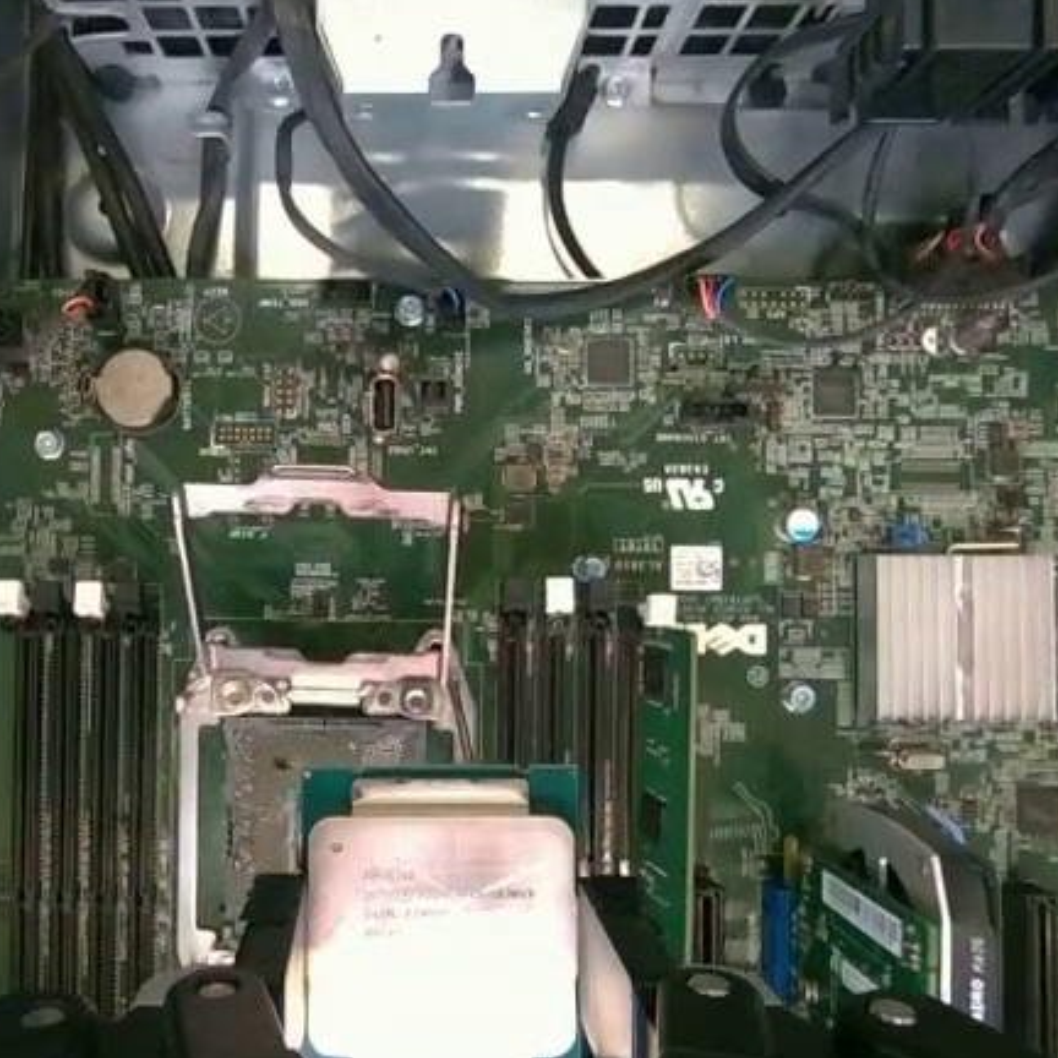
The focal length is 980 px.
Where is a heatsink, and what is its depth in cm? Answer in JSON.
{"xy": [956, 623], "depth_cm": 23.5}
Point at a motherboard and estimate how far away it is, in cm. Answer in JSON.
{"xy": [819, 596], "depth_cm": 24.8}
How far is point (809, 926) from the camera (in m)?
0.225
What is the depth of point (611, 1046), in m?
0.126
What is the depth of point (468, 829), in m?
0.156
